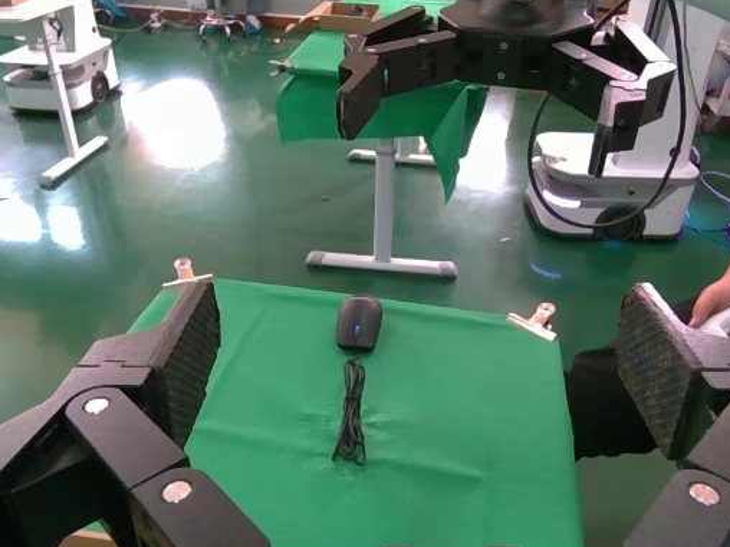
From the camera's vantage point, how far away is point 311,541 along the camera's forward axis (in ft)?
2.001

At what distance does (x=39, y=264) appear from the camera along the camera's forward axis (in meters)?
2.293

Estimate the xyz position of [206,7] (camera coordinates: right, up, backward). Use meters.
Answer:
(-1.232, 2.072, -4.870)

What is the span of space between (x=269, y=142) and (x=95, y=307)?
144.4cm

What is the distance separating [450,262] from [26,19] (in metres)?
1.863

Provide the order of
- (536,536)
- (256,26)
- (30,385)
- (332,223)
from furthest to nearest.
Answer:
(256,26) → (332,223) → (30,385) → (536,536)

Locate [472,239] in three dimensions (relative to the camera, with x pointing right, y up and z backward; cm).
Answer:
(41.8, 13.4, -242.1)

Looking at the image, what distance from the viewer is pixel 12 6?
252.9cm

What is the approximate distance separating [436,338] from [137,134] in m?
2.858

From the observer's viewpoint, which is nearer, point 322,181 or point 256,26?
point 322,181

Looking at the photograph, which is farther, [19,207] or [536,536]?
[19,207]

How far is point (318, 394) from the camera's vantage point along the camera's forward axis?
769 millimetres

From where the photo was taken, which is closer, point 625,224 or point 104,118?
point 625,224

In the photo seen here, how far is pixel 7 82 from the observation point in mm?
3469

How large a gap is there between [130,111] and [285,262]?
5.918ft

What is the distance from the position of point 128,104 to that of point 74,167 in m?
0.864

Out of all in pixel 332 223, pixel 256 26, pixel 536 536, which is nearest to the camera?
pixel 536 536

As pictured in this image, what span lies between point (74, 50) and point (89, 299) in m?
1.961

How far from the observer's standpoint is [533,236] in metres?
2.446

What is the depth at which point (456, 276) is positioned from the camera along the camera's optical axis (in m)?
2.209

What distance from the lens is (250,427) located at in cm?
72.4

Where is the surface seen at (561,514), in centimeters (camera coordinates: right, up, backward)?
(20.2, -24.9, -63.8)

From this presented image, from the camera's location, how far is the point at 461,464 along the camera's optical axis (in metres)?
0.689
